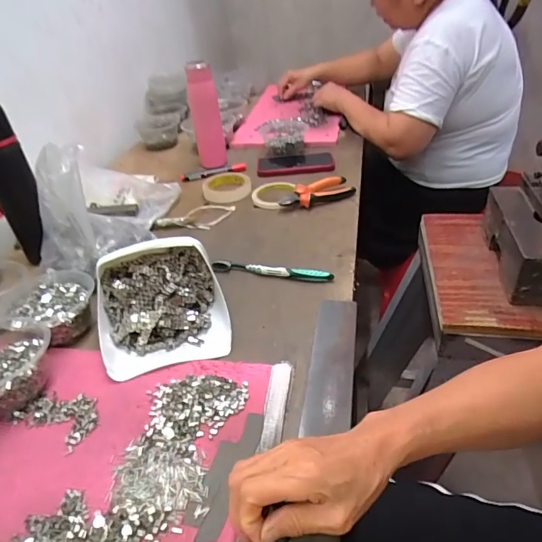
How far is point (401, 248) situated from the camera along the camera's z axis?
3.937 ft

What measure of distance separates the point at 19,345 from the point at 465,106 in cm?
98.0

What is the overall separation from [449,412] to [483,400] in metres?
0.033

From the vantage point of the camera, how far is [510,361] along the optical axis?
39.4cm

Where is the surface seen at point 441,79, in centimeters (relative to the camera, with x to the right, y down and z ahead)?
(36.8, -41.3, 92.0)

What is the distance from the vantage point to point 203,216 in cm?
79.9

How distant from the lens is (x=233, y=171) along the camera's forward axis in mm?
925

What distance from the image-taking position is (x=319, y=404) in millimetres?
443

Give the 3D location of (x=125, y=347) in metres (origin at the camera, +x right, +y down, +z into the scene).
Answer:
(-0.178, 0.094, 0.520)

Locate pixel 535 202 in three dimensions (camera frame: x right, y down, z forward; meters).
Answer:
(0.393, -0.101, 0.632)

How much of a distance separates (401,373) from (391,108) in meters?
0.646

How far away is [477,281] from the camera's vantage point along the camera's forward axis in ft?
2.070

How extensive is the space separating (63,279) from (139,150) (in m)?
0.605

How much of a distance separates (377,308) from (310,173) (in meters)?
0.799

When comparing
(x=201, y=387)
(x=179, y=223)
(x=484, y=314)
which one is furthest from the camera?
(x=179, y=223)

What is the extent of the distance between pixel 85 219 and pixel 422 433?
52.0 cm

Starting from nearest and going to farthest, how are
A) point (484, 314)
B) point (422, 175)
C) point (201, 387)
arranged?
1. point (201, 387)
2. point (484, 314)
3. point (422, 175)

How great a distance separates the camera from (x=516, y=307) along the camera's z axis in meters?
0.580

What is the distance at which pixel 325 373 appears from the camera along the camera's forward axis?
47.0 cm

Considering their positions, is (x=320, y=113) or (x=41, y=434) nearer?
(x=41, y=434)

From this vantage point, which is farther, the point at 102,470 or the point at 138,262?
the point at 138,262

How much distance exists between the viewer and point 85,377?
0.485 metres

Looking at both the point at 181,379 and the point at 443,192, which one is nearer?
the point at 181,379
